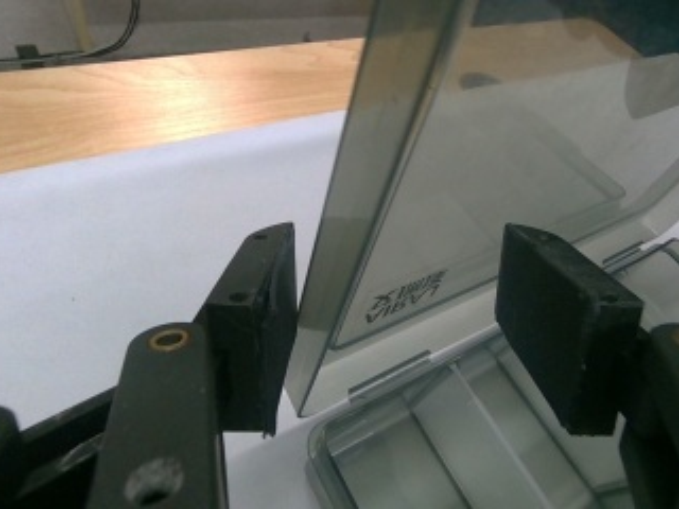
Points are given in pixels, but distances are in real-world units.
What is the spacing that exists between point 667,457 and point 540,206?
0.318 feet

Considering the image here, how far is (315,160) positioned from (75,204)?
0.116 metres

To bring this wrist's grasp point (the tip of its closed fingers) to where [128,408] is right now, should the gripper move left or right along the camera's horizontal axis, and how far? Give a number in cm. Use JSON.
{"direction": "left", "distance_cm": 4.0}

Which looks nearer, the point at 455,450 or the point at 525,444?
the point at 455,450

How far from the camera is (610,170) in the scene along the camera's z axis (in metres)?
0.162

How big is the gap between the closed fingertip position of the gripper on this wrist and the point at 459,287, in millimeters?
60

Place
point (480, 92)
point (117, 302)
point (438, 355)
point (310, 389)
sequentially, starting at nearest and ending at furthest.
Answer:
point (480, 92), point (310, 389), point (438, 355), point (117, 302)

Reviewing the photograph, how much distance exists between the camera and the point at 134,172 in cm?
21.8

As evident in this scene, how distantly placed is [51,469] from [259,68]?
306 millimetres

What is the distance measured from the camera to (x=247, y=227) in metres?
0.213

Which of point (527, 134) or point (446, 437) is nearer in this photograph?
point (527, 134)

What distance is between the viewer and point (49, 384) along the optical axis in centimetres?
15.8

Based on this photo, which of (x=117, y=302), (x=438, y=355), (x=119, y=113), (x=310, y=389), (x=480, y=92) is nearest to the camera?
(x=480, y=92)

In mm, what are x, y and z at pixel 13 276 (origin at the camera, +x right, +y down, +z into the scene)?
(-123, 8, 177)

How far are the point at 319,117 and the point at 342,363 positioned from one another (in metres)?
0.180

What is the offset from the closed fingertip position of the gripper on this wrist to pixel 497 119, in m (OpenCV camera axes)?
(0.017, -0.028, -0.024)

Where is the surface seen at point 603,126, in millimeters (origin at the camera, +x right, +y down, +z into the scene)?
(71, -35, 122)

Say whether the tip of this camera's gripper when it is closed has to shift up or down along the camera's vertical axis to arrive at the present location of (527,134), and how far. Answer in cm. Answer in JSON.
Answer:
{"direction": "up", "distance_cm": 2.8}

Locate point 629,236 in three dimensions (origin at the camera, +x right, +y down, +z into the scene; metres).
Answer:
(0.135, -0.008, 0.210)

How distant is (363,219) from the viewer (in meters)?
0.081

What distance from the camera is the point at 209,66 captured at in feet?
1.027

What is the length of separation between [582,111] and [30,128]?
26.5cm

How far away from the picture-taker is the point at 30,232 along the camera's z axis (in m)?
0.189

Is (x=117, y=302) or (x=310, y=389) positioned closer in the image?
(x=310, y=389)

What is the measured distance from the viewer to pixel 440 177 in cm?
9.1

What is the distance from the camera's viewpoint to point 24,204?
19.6cm

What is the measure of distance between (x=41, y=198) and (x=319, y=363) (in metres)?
0.160
